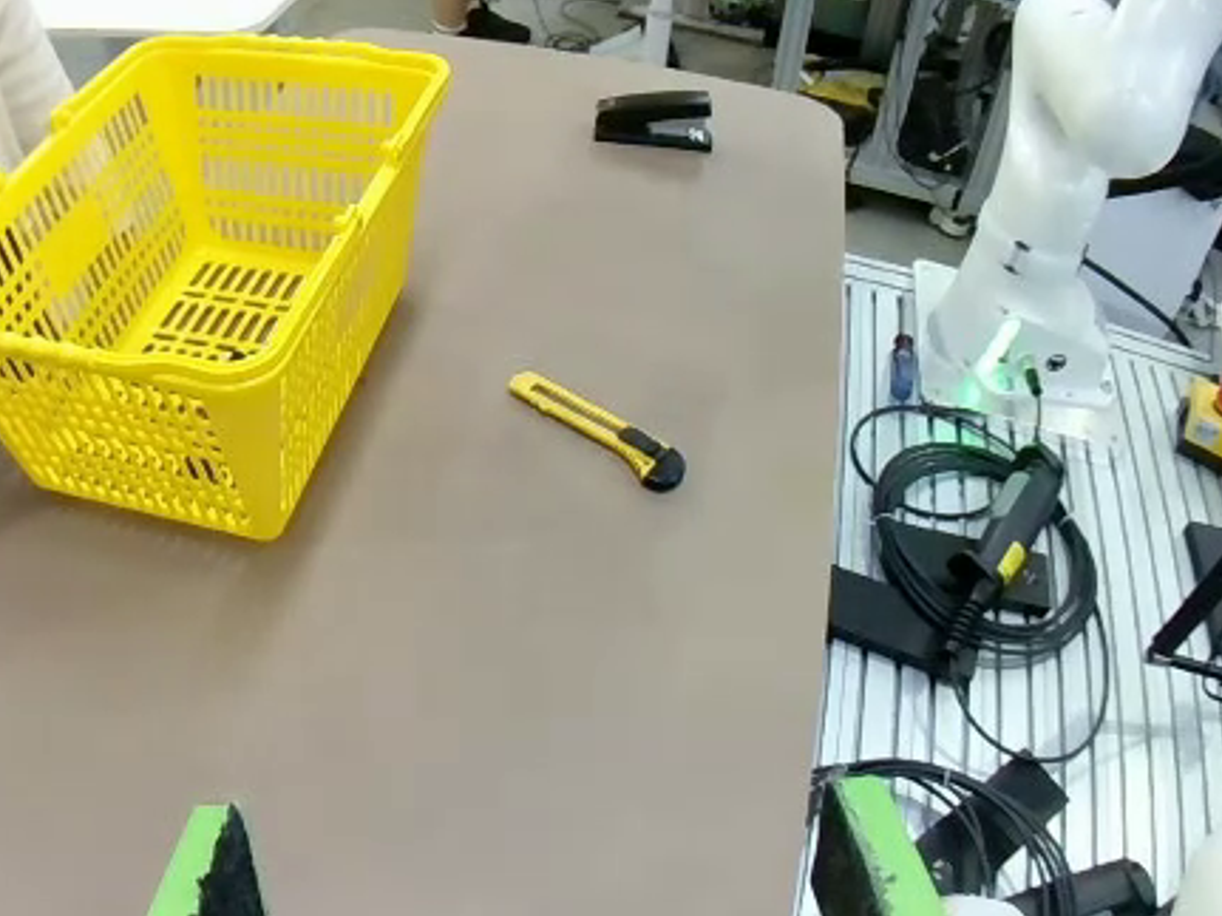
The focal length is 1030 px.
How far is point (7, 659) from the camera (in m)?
0.587
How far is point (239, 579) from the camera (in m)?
0.633
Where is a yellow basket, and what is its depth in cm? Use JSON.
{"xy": [160, 299], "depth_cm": 78.2}
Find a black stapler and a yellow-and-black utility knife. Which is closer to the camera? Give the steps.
Black stapler: at (633, 120), depth ≈ 95.9 cm
Yellow-and-black utility knife: at (659, 463), depth ≈ 69.0 cm
Depths: 69.0 < 95.9
Closer: yellow-and-black utility knife
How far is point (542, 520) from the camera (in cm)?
67.2
